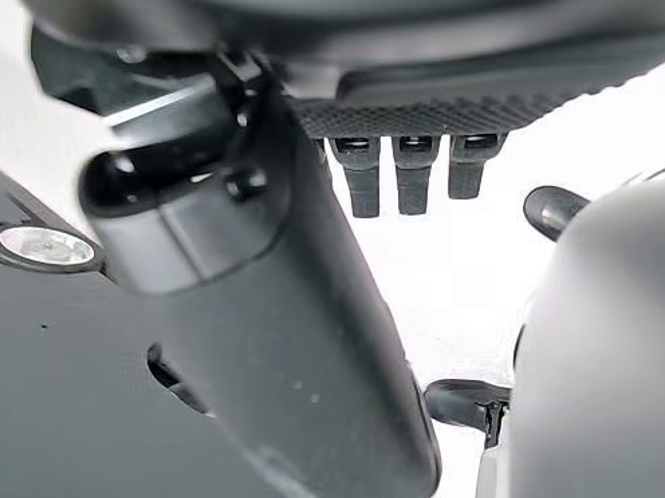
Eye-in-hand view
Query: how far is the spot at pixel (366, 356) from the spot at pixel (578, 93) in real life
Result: About 6.3cm.
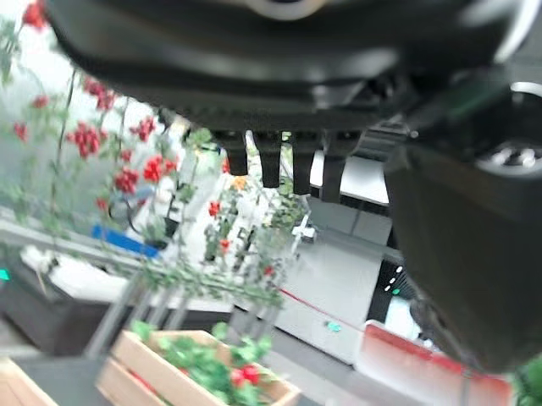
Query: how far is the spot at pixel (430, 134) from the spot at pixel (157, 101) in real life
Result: About 6.5cm.
